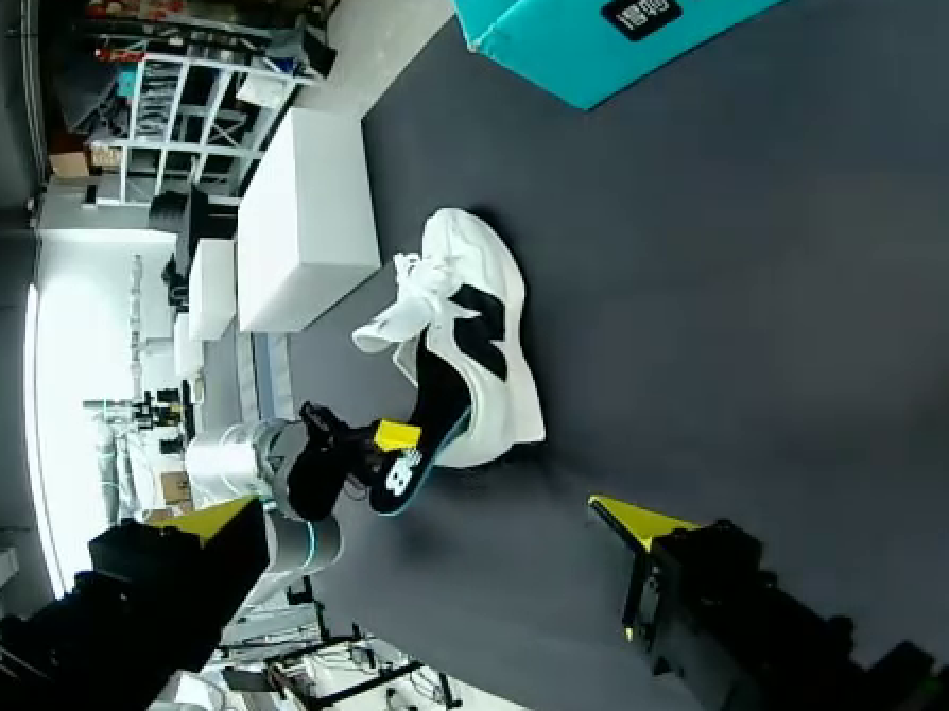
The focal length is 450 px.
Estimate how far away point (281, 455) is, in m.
0.449
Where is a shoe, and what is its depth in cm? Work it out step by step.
Pixel: (453, 323)
Edges: (415, 255), (499, 455)
Apparent size = √((499 - 415)² + (455 - 255)²) = 217 px
True size ≈ 22.6 cm
Depth = focal length · true size / apparent size = 450 · 22.6 / 217 = 46.9 cm
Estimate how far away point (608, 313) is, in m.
0.384
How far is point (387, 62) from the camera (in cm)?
218.7
